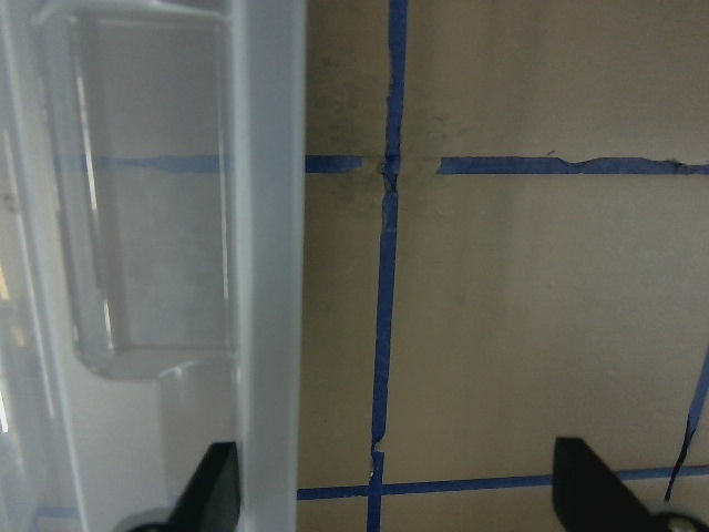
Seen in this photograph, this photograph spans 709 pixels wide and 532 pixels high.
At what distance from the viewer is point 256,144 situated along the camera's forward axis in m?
0.223

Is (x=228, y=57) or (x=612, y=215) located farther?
(x=612, y=215)

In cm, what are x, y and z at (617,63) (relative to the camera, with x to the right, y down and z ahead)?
(14.5, -11.3, 28.9)

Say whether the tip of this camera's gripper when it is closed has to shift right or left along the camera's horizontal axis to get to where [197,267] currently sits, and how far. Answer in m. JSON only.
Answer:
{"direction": "left", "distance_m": 0.104}

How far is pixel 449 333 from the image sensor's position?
1.104 feet

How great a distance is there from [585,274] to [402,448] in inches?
6.81

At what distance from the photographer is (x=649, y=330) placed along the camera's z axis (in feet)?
1.150

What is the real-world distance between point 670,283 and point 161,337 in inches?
12.89

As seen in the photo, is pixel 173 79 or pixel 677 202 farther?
pixel 677 202

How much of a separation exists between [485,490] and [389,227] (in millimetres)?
220

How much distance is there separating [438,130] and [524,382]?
184 millimetres

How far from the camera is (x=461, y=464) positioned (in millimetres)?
374

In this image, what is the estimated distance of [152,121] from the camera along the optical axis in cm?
27.1

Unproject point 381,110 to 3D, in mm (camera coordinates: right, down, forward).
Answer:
(11, -85, 286)

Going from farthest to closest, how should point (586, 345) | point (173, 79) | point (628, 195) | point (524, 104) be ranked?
point (586, 345) → point (628, 195) → point (524, 104) → point (173, 79)

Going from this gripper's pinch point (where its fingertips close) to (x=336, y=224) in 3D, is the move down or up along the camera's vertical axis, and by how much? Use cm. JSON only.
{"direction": "up", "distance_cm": 8.3}

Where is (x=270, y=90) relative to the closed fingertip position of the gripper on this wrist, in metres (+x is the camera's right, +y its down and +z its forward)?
(-0.051, -0.136, 0.067)

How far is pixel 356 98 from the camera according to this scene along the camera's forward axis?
0.927 feet

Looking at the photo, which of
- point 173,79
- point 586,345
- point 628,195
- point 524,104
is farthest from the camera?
point 586,345

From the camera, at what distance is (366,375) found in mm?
341

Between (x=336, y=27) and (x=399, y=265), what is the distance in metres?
0.140

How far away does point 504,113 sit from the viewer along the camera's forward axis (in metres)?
0.293

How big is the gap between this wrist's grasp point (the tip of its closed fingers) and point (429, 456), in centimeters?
22.6

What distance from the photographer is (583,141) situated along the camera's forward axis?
302 mm

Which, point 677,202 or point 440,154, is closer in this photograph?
point 440,154

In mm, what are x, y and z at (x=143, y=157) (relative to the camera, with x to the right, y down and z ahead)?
(-117, -56, 275)

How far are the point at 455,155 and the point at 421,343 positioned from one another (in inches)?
4.83
